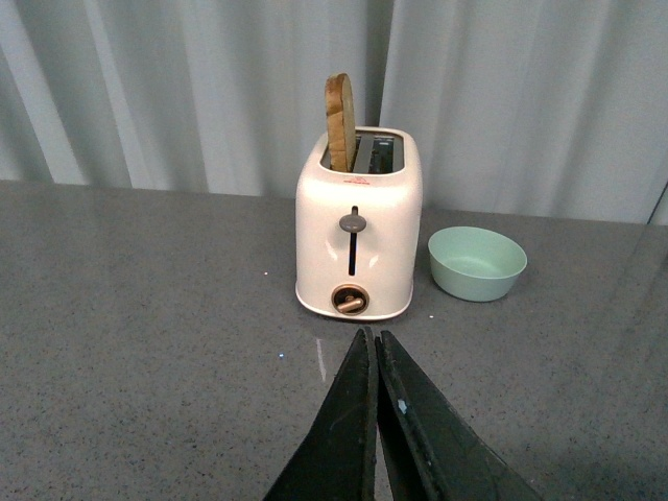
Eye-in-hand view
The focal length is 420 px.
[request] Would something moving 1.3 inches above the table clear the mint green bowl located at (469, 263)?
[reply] Nope
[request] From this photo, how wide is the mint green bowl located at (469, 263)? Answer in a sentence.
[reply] I'd estimate 4.5 inches.
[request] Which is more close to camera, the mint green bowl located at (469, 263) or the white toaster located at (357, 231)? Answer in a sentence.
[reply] The closer one is the white toaster.
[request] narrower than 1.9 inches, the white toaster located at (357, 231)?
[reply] Nope
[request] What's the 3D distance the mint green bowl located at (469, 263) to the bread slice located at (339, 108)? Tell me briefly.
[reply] ~11.2 inches
